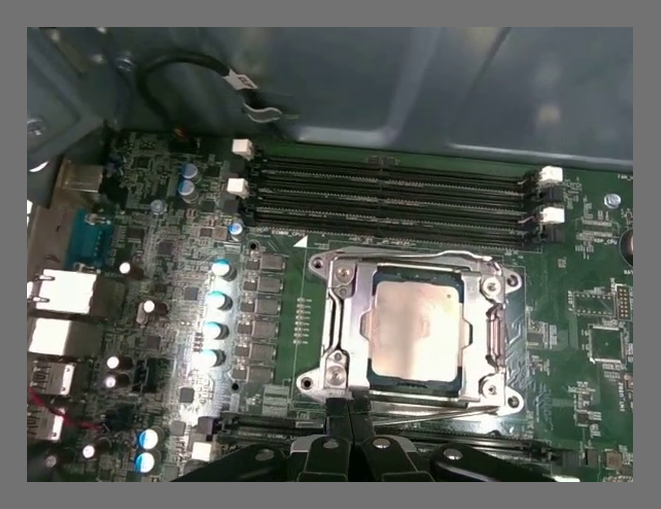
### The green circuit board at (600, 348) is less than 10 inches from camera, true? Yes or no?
Yes.

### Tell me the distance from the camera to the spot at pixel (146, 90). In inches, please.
6.7 inches.

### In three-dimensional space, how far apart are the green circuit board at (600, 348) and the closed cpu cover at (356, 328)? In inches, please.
4.6 inches.

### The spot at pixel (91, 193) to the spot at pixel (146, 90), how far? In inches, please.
2.0 inches.

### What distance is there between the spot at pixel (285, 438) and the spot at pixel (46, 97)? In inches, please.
6.2 inches.

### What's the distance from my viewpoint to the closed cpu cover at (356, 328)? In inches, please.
7.3 inches.

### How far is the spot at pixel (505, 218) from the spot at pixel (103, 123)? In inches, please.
7.3 inches.

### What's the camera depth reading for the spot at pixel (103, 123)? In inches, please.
6.3 inches.

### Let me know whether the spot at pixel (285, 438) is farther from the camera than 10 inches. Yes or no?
No.

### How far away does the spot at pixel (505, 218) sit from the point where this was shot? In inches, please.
7.9 inches.

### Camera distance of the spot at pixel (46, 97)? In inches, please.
5.3 inches.

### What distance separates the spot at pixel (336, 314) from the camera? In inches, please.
7.4 inches.

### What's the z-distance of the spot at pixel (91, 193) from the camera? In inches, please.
7.0 inches.

